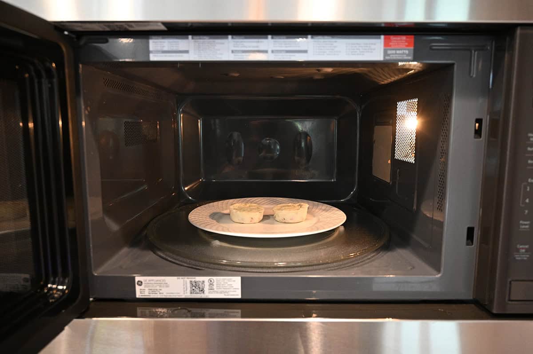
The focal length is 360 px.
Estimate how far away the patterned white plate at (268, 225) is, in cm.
85.5
